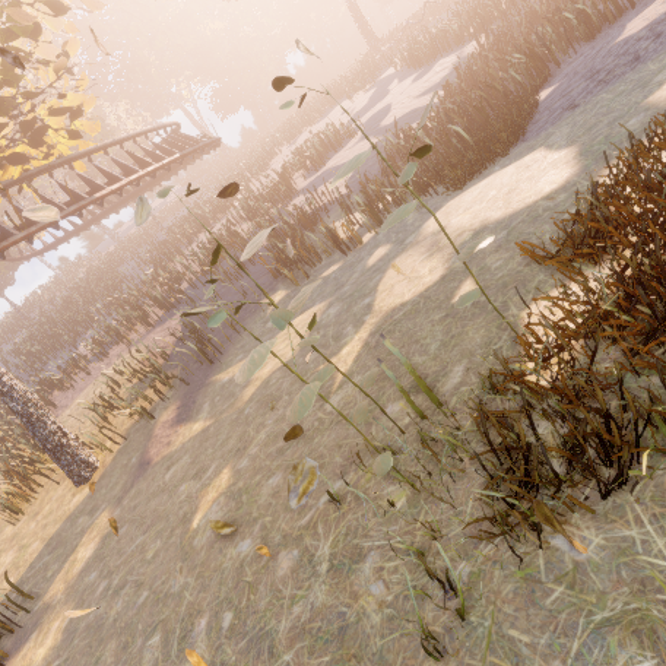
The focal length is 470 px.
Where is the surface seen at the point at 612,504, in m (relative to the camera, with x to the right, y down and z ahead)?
(1.66, 1.02, 2.81)

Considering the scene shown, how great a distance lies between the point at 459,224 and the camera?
28.1ft

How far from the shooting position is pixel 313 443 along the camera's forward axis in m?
6.07

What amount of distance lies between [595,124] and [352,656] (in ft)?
26.7

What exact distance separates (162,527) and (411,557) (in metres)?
5.53

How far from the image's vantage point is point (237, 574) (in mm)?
5111

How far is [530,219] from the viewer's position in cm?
649

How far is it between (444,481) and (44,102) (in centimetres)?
1401

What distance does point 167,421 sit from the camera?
12653 millimetres

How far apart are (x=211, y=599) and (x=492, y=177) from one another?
28.2 ft

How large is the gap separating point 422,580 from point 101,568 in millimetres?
7442

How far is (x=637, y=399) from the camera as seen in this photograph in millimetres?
3196

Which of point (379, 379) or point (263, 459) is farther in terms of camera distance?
point (263, 459)

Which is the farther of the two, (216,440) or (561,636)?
(216,440)

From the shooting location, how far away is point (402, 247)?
398 inches

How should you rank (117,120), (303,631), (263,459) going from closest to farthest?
1. (303,631)
2. (263,459)
3. (117,120)

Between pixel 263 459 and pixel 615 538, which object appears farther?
pixel 263 459

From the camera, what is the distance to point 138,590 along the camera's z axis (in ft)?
21.9

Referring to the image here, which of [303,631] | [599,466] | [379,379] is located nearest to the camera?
[599,466]

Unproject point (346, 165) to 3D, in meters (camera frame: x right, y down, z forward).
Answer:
(0.12, -1.47, 4.04)

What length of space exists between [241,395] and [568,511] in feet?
26.4

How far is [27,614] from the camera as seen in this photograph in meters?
9.64

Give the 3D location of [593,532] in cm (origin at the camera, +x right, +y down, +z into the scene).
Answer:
(153, 116, 278)
